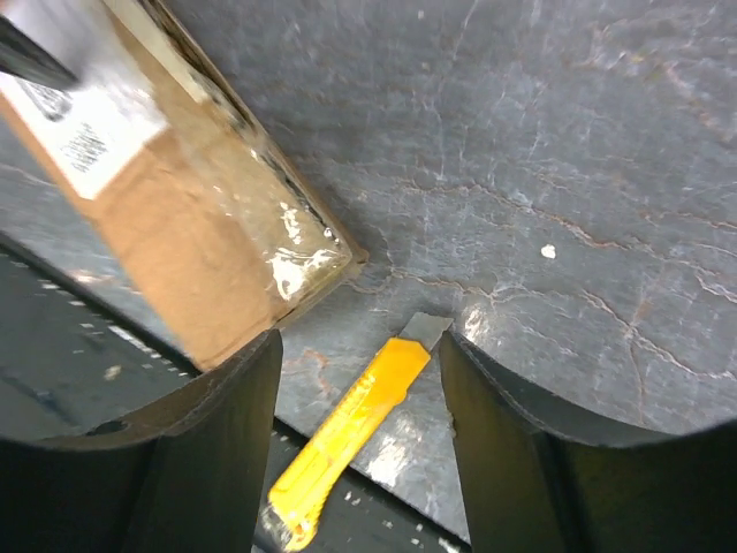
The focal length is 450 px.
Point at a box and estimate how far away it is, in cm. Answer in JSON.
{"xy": [219, 230], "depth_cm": 16.5}
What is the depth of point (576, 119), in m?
0.221
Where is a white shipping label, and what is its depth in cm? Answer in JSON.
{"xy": [93, 127], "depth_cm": 16.8}
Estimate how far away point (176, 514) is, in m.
0.067
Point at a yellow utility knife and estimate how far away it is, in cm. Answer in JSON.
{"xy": [297, 495], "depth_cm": 23.0}
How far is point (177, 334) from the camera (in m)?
0.172
